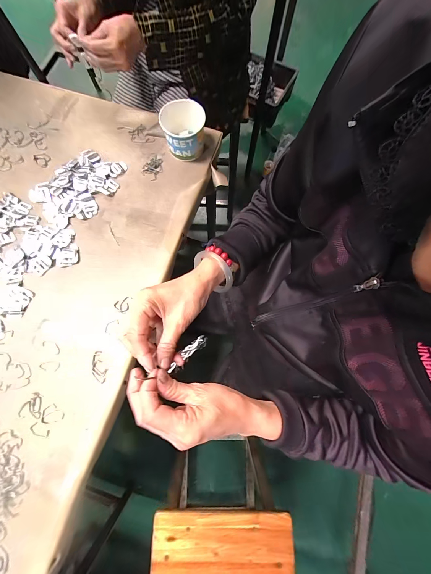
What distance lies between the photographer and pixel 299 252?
0.951 ft

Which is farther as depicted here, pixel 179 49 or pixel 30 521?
pixel 179 49

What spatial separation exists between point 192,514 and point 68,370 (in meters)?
0.421

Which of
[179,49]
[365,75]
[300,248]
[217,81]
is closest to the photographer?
[365,75]

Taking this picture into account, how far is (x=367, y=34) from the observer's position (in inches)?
6.15

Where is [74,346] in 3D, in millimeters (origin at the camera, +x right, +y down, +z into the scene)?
(-265, 113, 435)

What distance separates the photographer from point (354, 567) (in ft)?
2.294

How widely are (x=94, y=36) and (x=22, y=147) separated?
0.926ft

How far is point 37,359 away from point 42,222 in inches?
11.03

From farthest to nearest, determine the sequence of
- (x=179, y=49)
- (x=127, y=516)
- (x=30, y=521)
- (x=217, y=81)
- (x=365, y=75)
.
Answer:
(x=127, y=516) → (x=217, y=81) → (x=179, y=49) → (x=30, y=521) → (x=365, y=75)

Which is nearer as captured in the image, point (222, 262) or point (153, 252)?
point (222, 262)

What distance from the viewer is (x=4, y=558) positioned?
0.357 metres

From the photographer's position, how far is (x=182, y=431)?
0.688 ft

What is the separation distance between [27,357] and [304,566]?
138.3cm

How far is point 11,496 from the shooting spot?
375mm

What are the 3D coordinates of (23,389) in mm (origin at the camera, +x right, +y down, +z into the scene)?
(-343, 185, 413)

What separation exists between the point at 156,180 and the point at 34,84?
396 mm

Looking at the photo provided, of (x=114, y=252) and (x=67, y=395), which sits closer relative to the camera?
(x=67, y=395)

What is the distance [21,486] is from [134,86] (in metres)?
0.938

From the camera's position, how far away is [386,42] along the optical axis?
0.489 ft

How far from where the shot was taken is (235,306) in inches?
19.95

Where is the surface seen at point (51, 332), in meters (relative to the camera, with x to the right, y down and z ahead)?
(-0.313, 0.086, 0.438)

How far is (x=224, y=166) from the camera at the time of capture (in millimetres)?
1301
